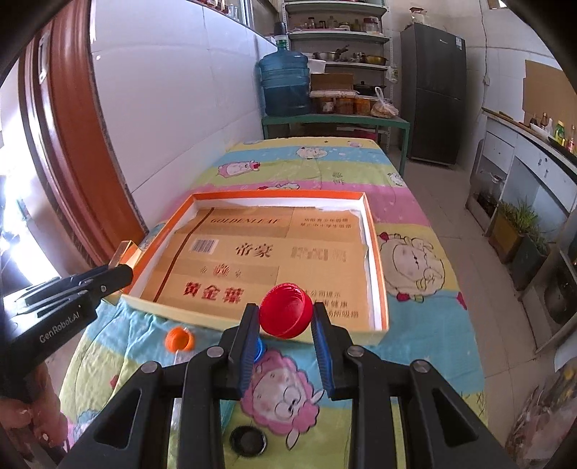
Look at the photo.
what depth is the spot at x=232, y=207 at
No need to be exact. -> 38 centimeters
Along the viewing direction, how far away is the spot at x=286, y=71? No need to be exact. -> 88 centimeters
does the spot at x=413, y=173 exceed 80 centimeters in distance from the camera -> yes
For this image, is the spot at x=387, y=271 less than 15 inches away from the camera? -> yes
